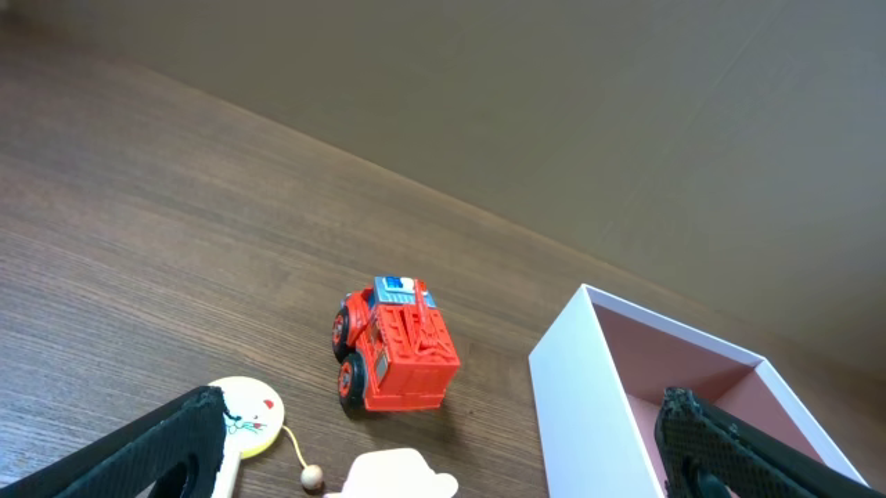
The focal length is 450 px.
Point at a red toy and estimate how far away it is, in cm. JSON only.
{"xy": [392, 340], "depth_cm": 26.0}
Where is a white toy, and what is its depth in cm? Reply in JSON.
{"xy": [392, 475], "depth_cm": 22.0}
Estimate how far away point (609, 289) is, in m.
0.60
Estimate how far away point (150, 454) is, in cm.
7.2
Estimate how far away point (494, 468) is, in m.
0.30
